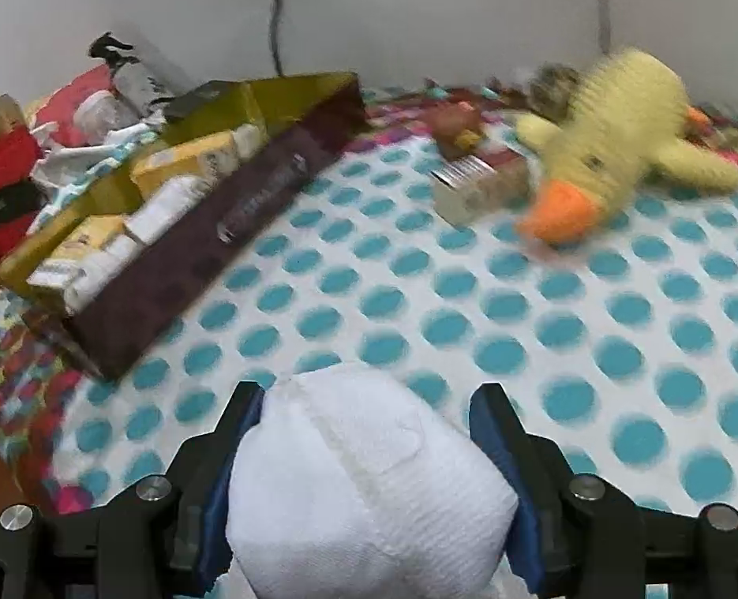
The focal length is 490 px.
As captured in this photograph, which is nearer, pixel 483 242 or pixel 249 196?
pixel 483 242

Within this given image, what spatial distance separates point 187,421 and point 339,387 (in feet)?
0.526

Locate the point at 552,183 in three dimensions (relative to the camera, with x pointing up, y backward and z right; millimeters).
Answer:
(64, -253, 103)

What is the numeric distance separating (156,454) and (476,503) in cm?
18.9

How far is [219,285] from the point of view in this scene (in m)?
0.308

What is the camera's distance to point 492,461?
0.097 m

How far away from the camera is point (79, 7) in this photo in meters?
0.617

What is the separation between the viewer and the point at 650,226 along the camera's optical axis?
0.859ft

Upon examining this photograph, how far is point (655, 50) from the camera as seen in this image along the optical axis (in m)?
0.365

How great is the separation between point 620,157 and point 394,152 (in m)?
0.202

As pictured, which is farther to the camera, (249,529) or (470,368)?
(470,368)

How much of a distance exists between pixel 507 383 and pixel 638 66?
0.805 ft

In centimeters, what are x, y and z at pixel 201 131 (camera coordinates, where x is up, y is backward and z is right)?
(16.8, -45.1, -17.0)

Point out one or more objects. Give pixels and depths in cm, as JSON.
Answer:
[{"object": "polka-dot cover", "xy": [604, 335], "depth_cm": 21.4}, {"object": "rolled white sock ball", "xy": [370, 507], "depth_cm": 7.6}, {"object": "plush duck", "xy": [612, 137], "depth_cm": 24.1}]

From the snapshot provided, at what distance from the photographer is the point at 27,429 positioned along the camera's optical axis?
240 mm

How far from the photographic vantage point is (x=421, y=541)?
0.244ft

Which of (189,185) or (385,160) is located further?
(385,160)

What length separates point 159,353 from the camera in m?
0.270
